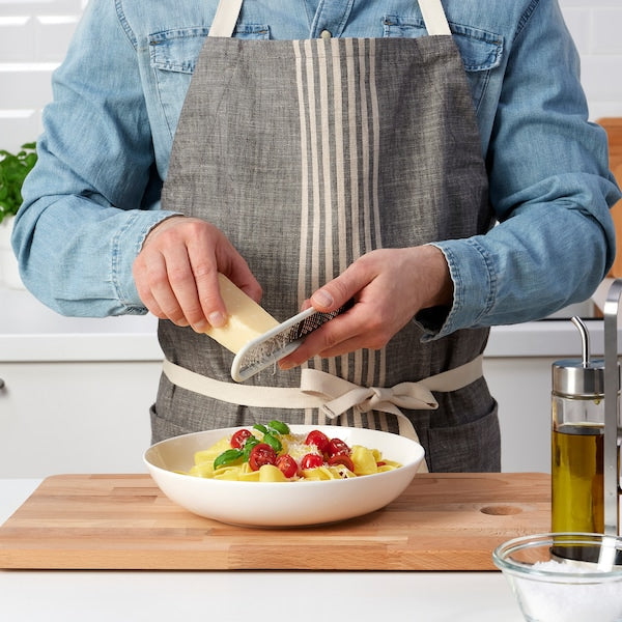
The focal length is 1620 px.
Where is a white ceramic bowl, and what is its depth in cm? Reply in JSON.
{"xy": [282, 493], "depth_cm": 148.0}
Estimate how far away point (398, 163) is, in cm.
188.5
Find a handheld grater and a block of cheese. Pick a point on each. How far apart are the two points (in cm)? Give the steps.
Handheld grater: at (279, 342), depth ~ 155.6 cm
Block of cheese: at (239, 318), depth ~ 158.0 cm
Difference across the image ~ 4.5 cm
Depth difference = 158.0 - 155.6 = 2.4 cm
Straight-line distance = sqrt(difference across the image**2 + depth difference**2) = sqrt(4.5**2 + 2.4**2) = 5.1 cm
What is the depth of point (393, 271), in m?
1.632
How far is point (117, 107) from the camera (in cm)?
194.7
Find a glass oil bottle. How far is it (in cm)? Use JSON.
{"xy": [578, 442], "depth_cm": 142.2}
